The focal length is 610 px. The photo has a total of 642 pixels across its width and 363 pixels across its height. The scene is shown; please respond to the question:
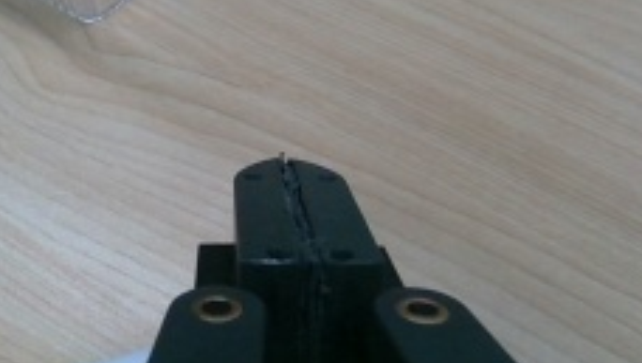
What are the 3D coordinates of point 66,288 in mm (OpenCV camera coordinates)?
(-75, 32, 171)

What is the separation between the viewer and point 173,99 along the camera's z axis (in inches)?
8.40

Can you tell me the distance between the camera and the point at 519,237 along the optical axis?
0.195 metres

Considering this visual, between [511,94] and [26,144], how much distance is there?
17.0cm

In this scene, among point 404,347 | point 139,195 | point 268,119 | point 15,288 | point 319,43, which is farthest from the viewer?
point 319,43

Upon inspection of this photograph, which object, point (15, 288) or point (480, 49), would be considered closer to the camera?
point (15, 288)

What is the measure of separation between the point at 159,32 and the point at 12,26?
5.9 cm

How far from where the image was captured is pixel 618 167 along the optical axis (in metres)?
0.213

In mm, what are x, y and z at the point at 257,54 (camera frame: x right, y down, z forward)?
(-24, -48, 228)

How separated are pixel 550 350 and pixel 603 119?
8.9 centimetres

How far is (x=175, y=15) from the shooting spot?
23.7 centimetres

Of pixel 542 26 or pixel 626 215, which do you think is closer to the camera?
pixel 626 215

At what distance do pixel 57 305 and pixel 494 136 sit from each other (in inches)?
5.91

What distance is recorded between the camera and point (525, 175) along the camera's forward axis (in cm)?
20.8

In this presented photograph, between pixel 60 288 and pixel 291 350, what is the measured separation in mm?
118

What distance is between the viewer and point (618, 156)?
21.5 cm

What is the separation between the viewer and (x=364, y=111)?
0.217m

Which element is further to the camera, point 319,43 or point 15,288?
point 319,43

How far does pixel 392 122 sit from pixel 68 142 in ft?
0.365

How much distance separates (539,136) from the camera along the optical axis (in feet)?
0.713

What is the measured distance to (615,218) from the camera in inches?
7.94

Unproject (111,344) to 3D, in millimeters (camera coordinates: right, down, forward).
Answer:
(-58, 45, 164)

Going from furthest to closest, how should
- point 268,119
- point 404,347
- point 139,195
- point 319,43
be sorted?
1. point 319,43
2. point 268,119
3. point 139,195
4. point 404,347
